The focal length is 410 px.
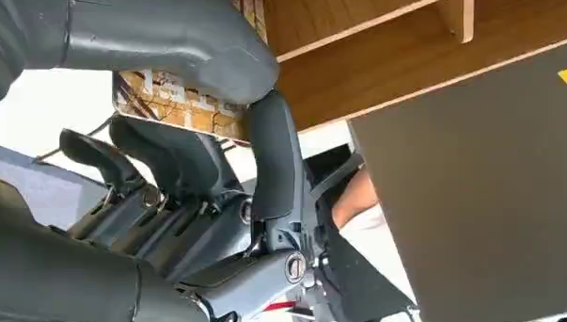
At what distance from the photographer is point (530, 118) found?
276 millimetres

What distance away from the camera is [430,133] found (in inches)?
11.70

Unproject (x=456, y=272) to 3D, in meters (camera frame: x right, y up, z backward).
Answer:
(0.100, -0.065, -0.235)

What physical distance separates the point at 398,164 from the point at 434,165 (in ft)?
0.08

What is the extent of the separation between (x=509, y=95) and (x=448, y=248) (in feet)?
0.41

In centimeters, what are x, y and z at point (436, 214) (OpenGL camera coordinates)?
(9.7, -3.4, -26.0)

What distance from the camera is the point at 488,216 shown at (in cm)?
24.9

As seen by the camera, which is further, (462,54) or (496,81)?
(496,81)

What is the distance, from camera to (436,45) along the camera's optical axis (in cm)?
15.8

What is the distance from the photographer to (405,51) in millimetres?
161

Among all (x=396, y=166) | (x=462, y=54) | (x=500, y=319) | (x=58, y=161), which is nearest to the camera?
(x=462, y=54)

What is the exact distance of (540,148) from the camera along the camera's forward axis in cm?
26.2

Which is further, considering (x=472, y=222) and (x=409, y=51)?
(x=472, y=222)

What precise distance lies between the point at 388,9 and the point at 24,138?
0.34 meters

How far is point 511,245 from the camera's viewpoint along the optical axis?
9.23 inches

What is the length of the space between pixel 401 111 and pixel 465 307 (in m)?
0.15

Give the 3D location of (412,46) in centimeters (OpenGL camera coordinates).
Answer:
(5.0, 4.4, -16.1)

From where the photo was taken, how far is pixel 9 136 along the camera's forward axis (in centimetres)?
33.8

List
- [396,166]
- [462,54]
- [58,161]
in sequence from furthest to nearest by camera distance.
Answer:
[58,161], [396,166], [462,54]

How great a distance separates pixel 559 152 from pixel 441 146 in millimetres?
69

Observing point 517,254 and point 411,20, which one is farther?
point 517,254

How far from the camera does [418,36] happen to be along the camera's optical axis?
16.2 centimetres

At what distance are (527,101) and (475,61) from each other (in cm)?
16.4
